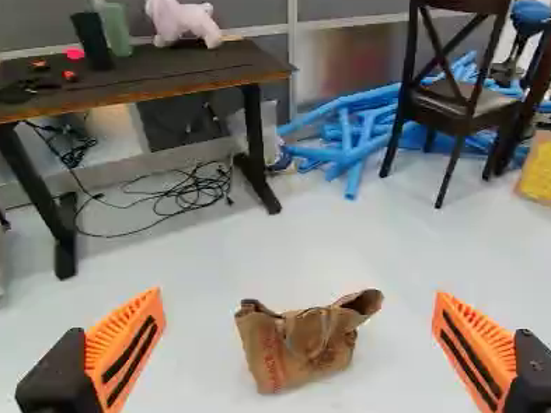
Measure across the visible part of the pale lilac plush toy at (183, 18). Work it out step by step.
True size: about 23.8 cm
Edge pixels: (150, 17), (212, 19)
Apparent size = sqrt((212 - 150)^2 + (19 - 17)^2) = 62 px
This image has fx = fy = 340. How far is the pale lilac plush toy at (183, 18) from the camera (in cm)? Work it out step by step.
Distance = focal length * true size / apparent size = 340 * 23.8 / 62 = 130.5 cm
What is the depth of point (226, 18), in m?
1.550
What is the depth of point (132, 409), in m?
0.931
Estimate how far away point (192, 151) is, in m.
1.871
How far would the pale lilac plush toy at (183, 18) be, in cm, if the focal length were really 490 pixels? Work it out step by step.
Distance = focal length * true size / apparent size = 490 * 23.8 / 62 = 188.1 cm
